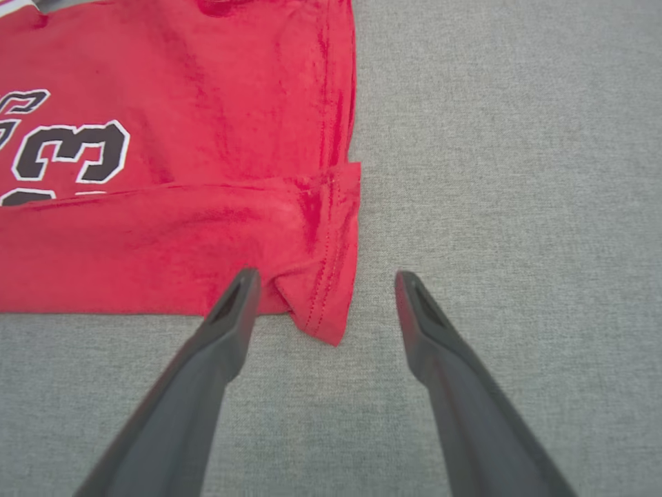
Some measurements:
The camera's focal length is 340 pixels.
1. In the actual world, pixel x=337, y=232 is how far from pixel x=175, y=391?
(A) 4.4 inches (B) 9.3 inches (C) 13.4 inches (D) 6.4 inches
A
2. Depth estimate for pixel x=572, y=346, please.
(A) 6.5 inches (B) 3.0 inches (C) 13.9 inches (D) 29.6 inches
A
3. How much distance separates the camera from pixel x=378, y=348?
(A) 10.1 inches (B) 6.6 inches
B
